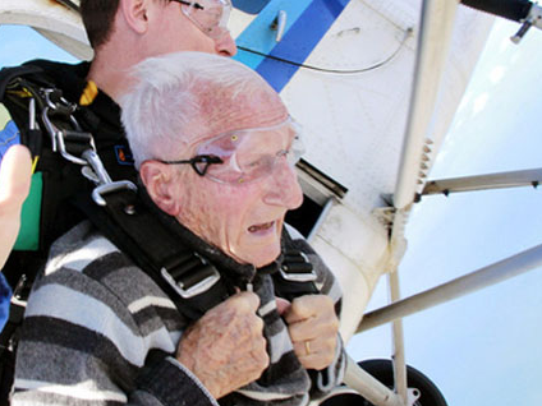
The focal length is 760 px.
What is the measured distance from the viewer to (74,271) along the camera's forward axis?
132 cm

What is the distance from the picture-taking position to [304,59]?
373 centimetres

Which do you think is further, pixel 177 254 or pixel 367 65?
pixel 367 65

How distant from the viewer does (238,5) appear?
3846 mm

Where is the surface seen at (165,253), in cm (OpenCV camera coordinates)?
(-19, 9, 138)

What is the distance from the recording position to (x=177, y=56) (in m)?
1.58

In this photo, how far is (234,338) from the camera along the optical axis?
52.6 inches

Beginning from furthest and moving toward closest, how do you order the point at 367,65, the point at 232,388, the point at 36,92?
the point at 367,65 → the point at 36,92 → the point at 232,388

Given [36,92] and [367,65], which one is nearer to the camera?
[36,92]

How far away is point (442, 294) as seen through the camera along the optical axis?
9.63 feet

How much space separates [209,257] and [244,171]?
0.18 meters

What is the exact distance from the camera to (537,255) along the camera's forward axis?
2709 millimetres

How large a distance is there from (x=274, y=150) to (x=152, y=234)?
29 centimetres

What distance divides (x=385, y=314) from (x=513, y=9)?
50.5 inches

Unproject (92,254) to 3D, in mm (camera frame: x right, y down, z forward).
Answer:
(-322, 94, 1347)

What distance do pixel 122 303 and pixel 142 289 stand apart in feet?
0.17

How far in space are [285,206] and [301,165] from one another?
1.90m

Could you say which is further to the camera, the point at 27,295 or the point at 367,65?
the point at 367,65

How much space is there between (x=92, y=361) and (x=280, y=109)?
24.5 inches

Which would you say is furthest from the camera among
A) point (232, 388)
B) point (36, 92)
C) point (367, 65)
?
point (367, 65)

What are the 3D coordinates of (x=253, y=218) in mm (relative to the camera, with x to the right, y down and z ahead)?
(-35, 31, 1465)

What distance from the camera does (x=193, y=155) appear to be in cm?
146

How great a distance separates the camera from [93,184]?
1560 millimetres
